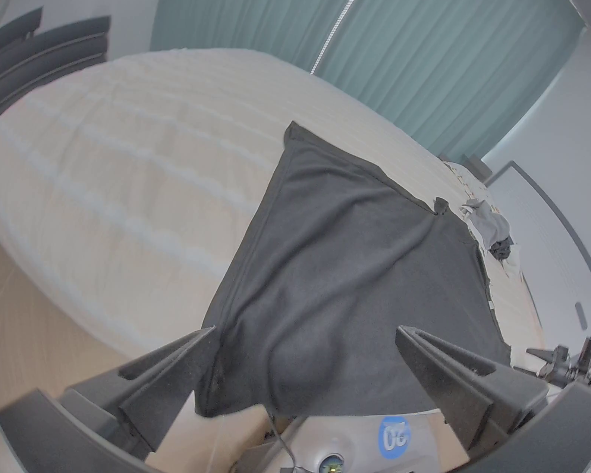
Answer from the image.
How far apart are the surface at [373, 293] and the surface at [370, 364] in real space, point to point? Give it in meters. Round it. 0.07 m
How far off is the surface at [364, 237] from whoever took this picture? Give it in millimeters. 226 mm
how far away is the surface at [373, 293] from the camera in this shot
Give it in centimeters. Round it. 18 cm
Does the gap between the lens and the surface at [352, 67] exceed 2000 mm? no
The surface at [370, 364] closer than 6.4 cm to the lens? no
